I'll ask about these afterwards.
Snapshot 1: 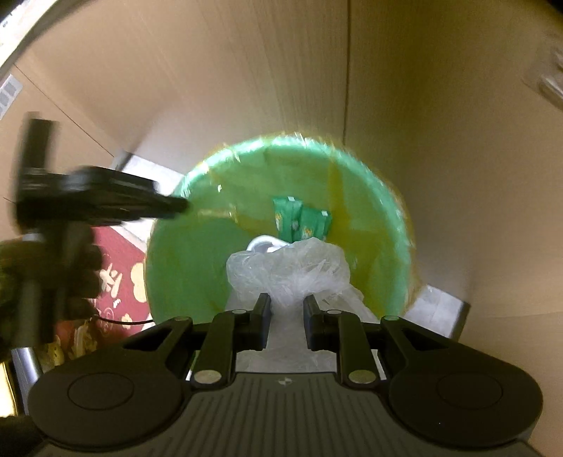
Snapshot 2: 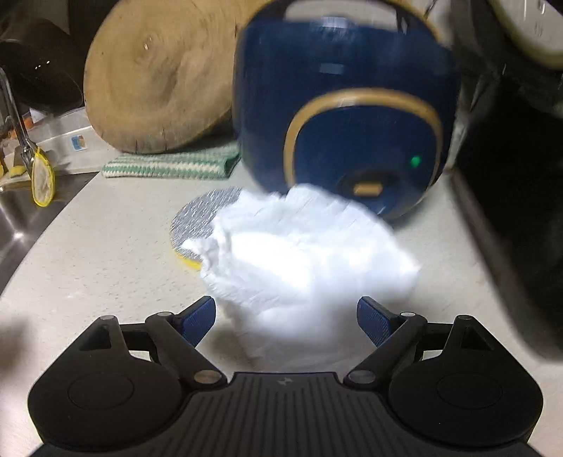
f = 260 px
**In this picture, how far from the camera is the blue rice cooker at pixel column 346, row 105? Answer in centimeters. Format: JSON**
{"answer_cm": 14}

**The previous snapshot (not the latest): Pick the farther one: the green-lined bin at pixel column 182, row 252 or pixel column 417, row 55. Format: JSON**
{"answer": "green-lined bin at pixel column 182, row 252"}

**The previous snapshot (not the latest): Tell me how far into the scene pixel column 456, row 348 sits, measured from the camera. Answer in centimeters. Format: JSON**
{"answer_cm": 6}

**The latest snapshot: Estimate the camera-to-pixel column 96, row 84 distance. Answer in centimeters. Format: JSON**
{"answer_cm": 32}

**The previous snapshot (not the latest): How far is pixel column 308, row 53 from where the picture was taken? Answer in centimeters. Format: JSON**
{"answer_cm": 20}

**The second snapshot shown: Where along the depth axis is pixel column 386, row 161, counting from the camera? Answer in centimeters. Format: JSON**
{"answer_cm": 16}

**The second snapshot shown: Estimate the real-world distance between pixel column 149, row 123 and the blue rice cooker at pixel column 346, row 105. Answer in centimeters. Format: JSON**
{"answer_cm": 33}

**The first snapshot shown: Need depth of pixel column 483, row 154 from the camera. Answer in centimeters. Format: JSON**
{"answer_cm": 19}

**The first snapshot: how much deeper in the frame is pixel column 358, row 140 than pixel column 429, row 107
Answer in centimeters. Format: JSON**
{"answer_cm": 11}

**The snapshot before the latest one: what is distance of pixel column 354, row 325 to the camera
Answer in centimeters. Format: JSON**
{"answer_cm": 9}

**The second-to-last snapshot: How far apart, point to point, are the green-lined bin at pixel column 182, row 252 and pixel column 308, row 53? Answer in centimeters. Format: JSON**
{"answer_cm": 31}

